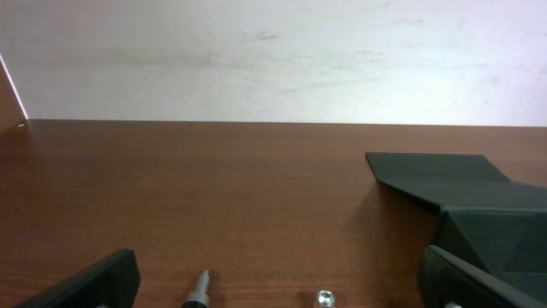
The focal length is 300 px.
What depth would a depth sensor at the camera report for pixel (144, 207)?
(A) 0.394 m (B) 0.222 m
(A)
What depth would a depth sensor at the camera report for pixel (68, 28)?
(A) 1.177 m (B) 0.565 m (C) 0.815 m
(B)
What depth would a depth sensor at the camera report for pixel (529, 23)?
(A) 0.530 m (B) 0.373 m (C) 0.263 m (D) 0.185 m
(A)
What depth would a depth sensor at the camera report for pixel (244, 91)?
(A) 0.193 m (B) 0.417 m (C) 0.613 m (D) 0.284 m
(C)
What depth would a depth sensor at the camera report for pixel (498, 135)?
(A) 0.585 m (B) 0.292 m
(A)
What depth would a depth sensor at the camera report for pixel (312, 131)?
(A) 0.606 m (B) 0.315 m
(A)
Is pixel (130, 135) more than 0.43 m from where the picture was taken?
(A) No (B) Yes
(B)
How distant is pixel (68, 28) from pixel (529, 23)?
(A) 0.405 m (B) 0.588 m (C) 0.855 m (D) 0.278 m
(C)
